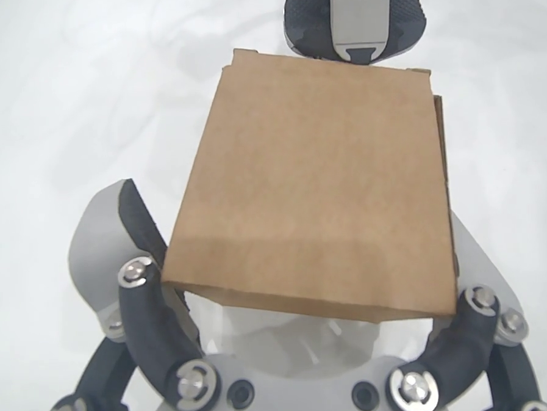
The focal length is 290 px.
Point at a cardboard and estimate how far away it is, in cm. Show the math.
Pixel: (314, 203)
Endpoints: (191, 172), (448, 202)
Span in pixels = √((448 − 191)² + (202 − 172)²) = 259 px
Physical span ≈ 8.2 cm
Depth = focal length × physical span / span in pixels = 290 × 8.2 / 259 = 9.2 cm
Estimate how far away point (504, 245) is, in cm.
16.8
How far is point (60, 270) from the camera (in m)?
0.151
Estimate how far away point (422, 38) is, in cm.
24.9
